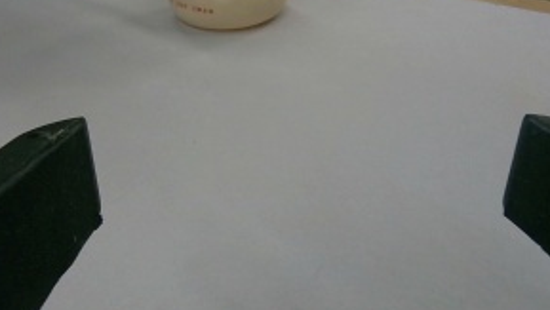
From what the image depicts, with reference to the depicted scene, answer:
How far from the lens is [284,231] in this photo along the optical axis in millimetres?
176

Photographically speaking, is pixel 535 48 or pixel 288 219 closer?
pixel 288 219

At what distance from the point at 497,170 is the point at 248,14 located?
8.47 inches

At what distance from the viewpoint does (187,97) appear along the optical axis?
258 mm

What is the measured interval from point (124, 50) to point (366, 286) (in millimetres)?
251

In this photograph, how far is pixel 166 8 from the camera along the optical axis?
378 mm

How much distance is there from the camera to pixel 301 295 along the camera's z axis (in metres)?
0.154

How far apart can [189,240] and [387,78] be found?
17.1 cm

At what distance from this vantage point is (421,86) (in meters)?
0.263

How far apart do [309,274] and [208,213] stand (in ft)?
0.174

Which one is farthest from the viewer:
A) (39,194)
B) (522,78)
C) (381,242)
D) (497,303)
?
(522,78)

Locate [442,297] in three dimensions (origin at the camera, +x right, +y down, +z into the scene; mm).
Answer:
(60, 51, 151)

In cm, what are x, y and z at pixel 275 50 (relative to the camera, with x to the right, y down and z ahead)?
(0.0, -7.8, 30.7)

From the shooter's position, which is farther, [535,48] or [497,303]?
[535,48]

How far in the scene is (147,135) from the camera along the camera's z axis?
9.03 inches

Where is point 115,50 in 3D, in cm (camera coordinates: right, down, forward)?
(-12.2, -8.0, 31.2)

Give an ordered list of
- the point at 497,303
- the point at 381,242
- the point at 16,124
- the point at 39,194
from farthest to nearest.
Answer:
the point at 16,124, the point at 381,242, the point at 497,303, the point at 39,194

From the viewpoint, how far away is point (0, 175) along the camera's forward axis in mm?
63

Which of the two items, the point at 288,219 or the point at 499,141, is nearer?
the point at 288,219

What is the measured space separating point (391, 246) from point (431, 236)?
0.018 metres

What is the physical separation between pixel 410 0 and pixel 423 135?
214 millimetres

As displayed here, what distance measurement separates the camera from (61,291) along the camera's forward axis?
0.156 m

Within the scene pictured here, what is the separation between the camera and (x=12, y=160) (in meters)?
0.068
